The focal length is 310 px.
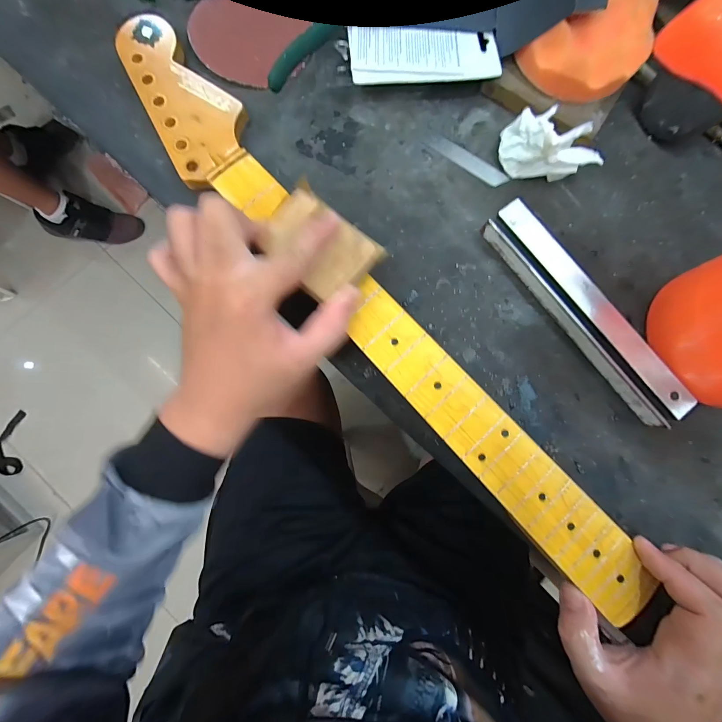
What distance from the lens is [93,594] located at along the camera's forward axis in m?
0.205

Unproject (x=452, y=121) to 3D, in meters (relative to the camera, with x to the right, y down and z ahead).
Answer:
(0.091, -0.238, 0.308)

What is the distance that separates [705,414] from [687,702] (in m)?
0.211

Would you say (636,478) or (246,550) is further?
(246,550)

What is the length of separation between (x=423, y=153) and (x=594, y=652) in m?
0.432

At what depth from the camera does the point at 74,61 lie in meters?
0.299

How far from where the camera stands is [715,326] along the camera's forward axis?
0.233 metres

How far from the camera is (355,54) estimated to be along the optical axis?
0.947ft

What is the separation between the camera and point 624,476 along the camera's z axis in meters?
0.271

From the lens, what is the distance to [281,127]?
29.9cm

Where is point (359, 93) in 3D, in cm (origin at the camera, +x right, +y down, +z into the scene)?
(-0.2, -26.5, 30.8)

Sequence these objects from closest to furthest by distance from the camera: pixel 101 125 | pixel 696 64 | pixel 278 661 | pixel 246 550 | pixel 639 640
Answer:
pixel 696 64 → pixel 639 640 → pixel 278 661 → pixel 101 125 → pixel 246 550

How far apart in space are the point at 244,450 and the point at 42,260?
114.8cm

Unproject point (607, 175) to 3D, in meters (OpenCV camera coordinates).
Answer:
(0.242, -0.182, 0.305)

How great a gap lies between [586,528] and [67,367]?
1520mm

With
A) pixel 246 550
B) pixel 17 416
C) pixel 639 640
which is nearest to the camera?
pixel 639 640

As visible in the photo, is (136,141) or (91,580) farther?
(136,141)

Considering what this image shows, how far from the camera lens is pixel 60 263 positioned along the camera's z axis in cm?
105.2

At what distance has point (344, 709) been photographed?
0.236m

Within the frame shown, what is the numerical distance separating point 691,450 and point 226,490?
52.4 centimetres

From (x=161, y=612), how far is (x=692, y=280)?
74.5 cm

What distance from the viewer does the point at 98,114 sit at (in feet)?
0.953

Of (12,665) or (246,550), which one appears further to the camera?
(246,550)
